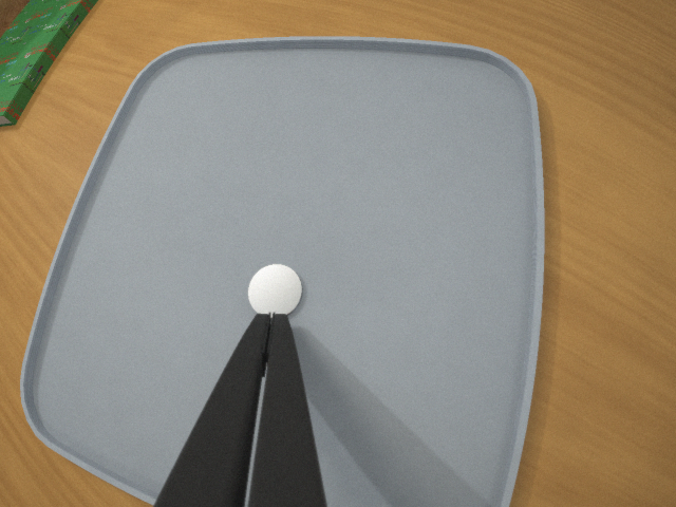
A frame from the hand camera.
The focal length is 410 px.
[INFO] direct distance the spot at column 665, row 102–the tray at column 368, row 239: 21.0 centimeters
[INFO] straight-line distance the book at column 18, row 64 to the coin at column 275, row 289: 35.3 centimeters
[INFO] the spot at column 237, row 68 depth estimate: 22.5 centimeters
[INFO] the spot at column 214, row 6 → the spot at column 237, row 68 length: 8.9 centimeters
